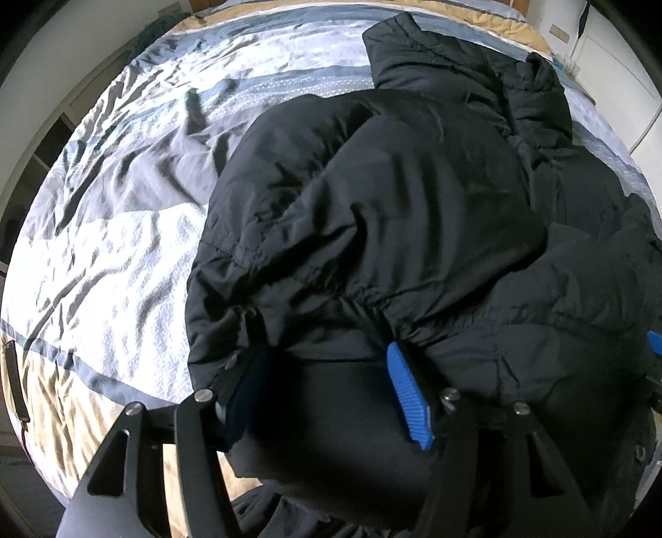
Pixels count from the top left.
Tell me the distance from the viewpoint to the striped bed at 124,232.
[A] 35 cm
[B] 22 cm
B
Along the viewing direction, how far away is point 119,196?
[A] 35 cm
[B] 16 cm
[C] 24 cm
C
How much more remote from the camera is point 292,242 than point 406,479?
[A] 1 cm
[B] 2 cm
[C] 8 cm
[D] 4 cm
D
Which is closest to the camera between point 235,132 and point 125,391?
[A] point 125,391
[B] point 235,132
A
